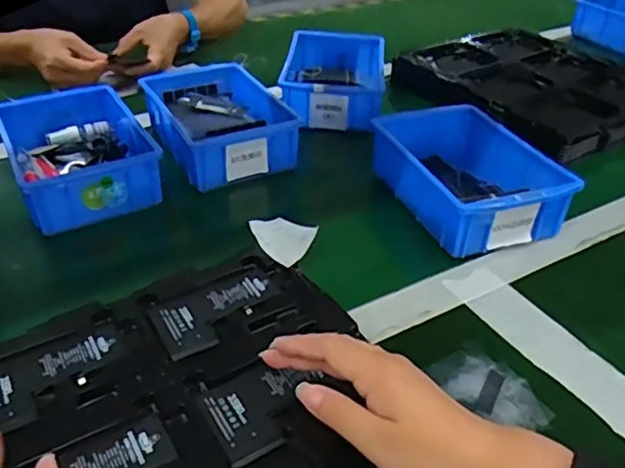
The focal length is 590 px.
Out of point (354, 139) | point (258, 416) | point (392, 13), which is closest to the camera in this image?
point (258, 416)

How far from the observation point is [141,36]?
880 mm

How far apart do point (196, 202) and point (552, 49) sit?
2.146 feet

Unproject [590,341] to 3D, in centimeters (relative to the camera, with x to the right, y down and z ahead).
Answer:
(22.1, 8.5, 46.7)

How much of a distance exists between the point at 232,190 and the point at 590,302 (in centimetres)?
37.4

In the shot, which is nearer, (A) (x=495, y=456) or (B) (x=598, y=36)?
(A) (x=495, y=456)

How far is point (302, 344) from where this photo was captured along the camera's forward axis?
36.4cm

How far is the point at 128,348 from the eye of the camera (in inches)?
16.97

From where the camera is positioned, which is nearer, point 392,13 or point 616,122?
point 616,122

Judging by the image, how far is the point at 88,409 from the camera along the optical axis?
0.385m

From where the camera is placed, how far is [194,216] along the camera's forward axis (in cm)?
64.8

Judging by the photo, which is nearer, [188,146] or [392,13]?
[188,146]

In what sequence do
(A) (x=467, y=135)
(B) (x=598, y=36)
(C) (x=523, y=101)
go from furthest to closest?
(B) (x=598, y=36), (C) (x=523, y=101), (A) (x=467, y=135)

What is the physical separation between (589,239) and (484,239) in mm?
126

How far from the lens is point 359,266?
26.94 inches

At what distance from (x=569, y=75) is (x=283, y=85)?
0.477 m

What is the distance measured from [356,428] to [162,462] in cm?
12.3

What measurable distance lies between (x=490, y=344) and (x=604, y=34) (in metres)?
0.844

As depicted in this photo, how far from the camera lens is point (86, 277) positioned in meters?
0.611

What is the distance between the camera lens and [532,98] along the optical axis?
84.7cm

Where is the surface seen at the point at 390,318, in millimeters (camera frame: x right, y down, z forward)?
(64, 69, 480)

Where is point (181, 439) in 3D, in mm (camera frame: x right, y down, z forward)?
(-82, 129, 369)

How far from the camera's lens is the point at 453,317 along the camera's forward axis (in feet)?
1.586
